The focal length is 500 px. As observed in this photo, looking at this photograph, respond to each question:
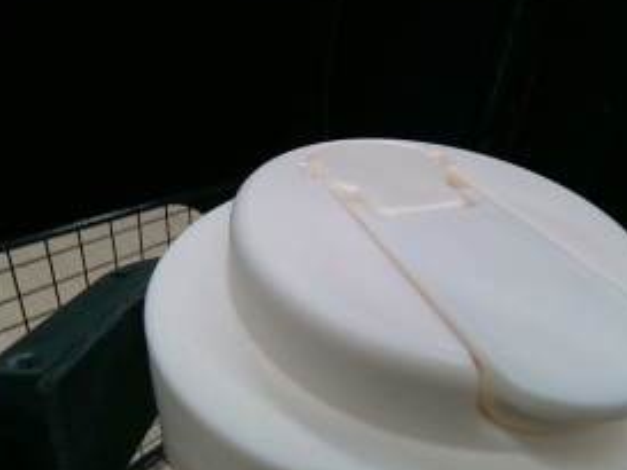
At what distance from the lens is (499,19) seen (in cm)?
126.9

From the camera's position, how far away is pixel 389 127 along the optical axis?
1.56 m

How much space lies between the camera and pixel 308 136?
4.979ft

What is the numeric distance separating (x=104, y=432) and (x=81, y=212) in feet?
4.07

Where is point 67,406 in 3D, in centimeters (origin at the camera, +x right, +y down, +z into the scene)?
(-3.0, 2.1, 6.3)

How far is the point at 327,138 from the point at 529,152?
0.62 metres

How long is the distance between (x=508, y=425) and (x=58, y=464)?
0.05 metres

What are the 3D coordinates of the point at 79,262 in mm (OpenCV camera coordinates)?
(-209, 25, 465)

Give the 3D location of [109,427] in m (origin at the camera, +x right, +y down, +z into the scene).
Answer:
(-0.028, 0.027, 0.071)

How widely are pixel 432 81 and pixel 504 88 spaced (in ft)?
0.73

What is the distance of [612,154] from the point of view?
134.7 centimetres

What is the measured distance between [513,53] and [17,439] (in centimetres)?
152.0

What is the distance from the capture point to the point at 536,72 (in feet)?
4.57

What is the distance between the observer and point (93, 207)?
1.22m

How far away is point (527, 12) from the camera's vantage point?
129.2 cm

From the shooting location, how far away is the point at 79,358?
64mm

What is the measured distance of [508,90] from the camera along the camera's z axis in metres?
1.45
